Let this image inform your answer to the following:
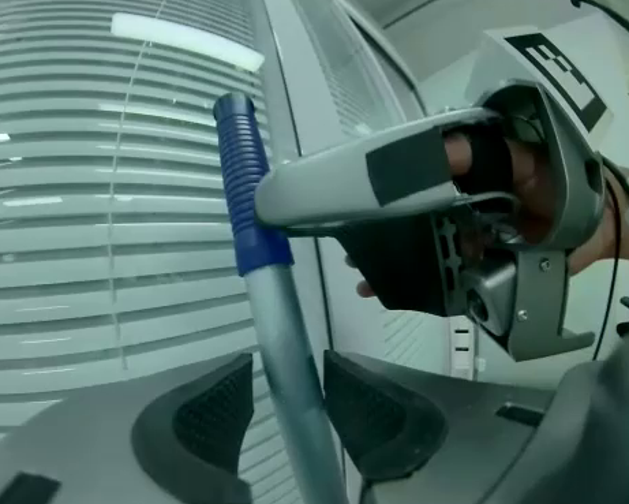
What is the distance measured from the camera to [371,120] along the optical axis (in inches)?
18.30

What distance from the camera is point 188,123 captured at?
167 mm

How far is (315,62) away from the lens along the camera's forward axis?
0.302 m

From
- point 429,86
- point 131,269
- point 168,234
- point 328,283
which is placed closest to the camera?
point 131,269

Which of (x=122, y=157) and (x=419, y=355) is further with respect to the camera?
(x=419, y=355)

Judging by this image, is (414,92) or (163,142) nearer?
(163,142)

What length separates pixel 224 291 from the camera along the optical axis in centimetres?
17.0

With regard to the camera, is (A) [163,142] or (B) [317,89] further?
(B) [317,89]

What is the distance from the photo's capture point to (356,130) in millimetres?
400

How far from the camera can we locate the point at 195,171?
16.7 centimetres

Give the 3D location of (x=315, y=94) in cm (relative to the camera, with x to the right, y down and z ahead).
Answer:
(0.9, -24.4, 27.7)

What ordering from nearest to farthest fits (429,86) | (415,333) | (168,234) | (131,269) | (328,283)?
(131,269), (168,234), (328,283), (415,333), (429,86)

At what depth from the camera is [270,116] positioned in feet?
0.762

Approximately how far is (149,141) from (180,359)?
0.198m

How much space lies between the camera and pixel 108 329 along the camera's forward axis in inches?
4.02

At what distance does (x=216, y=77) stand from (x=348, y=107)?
30.2 centimetres

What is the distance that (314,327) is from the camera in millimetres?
211

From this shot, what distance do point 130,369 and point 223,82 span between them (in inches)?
12.68

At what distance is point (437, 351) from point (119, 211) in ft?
2.193

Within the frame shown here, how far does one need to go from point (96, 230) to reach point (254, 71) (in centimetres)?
28.9

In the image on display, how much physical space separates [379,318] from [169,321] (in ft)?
0.839

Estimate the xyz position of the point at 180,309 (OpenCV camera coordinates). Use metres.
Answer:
(-0.108, 0.048, 0.143)

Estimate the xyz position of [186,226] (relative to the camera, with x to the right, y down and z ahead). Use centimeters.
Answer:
(-11.0, -2.3, 15.5)
